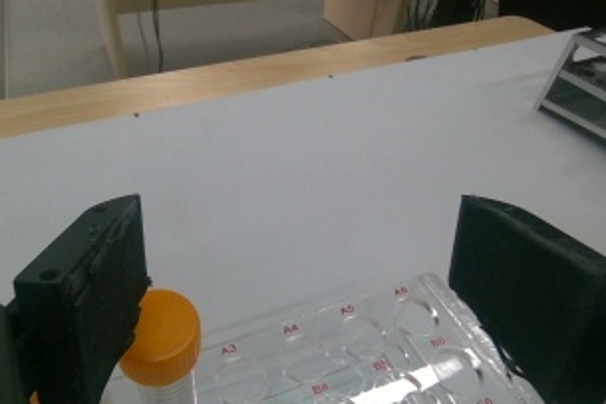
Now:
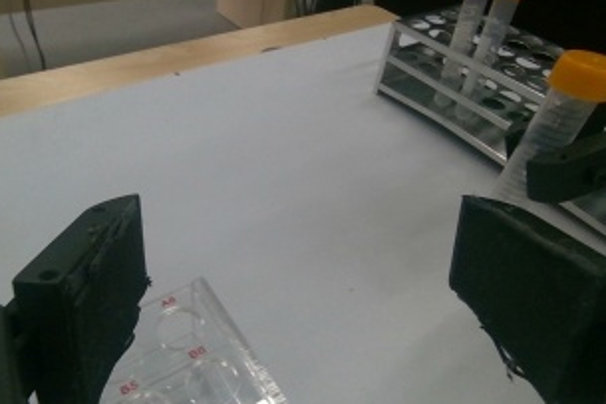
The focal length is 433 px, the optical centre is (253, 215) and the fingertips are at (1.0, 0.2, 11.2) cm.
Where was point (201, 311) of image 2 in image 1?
[434, 303]
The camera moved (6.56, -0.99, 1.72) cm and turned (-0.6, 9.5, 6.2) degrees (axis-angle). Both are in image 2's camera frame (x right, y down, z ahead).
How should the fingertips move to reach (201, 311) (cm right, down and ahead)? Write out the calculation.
Same point in image 1: (434, 303)
Lens distortion: small
With the camera's turn undone = (434, 303) rotated by (0.6, -9.5, -6.2) degrees = (362, 279)
Shift in x = 362 − 201 = 161 px
Pixels from centre = 362 − 253 = 109 px
Depth = (focal length × move right − pixels from centre × move ahead) / shift = (433 × 6.56 − 109 × 1.72) / 161 = (2840.48 − 187.48) / 161 = 2653 / 161 = 16.5 cm
Right of the camera = (x − centre x) × depth / focal length = (201 − 253) × 16.5 / 433 = -2.0 cm
Down from the camera = (y − centre y) × depth / focal length = (311 − 215) × 16.5 / 433 = 3.7 cm
From the fingertips = (right, down, depth) − fingertips = (-2.0, 3.7, 16.5) − (1.0, 0.2, 11.2) = (-3.0, 3.5, 5.3) cm
Is that point where the fingertips would close? no
